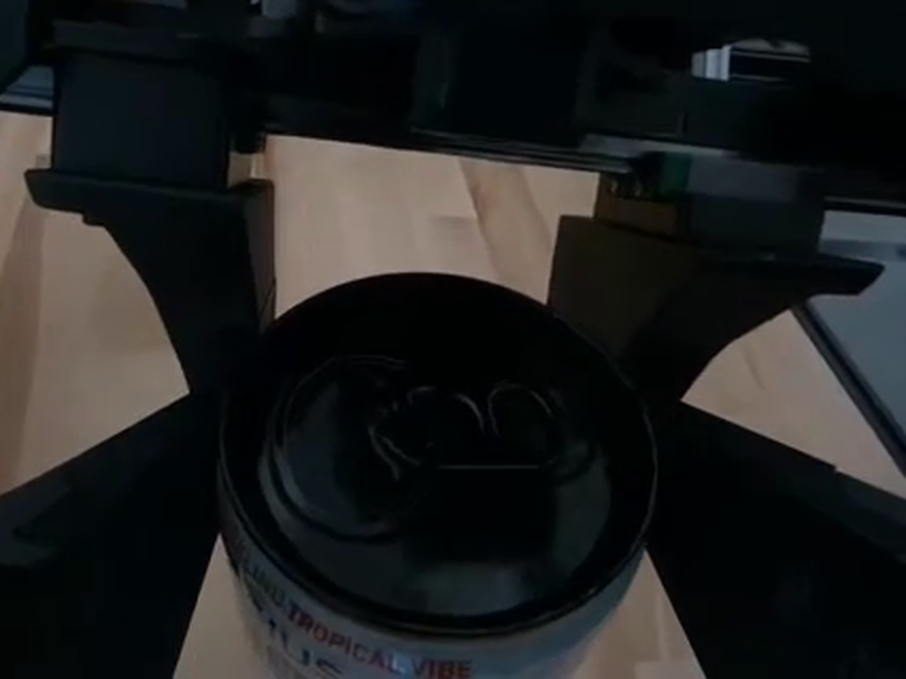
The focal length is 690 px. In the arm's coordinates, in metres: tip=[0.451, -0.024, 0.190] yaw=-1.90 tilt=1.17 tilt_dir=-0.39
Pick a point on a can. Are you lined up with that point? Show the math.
Can: at (441, 448)
Where the gripper would land if it went straight down: (436, 423)
Offset right in the picture: about -0.003 m
Offset up in the picture: about -0.016 m
Picture right, in the arm's axes = (cos(yaw), sin(yaw)) = (cos(-1.90), sin(-1.90)) = (-0.323, -0.946)
Picture up, in the arm's axes = (-sin(yaw), cos(yaw)) = (0.946, -0.323)
Move = offset right * picture right + offset up * picture up = -0.003 * (-0.323, -0.946) + (-0.016) * (0.946, -0.323) = (-0.014, 0.008) m
Target = tip + move = (0.451, -0.024) + (-0.014, 0.008) = (0.437, -0.016) m
Distance to move = sqrt((-0.014)^2 + 0.008^2) = 0.016 m
Lined up (within 0.02 m)? 0.016 < 0.02, so yes
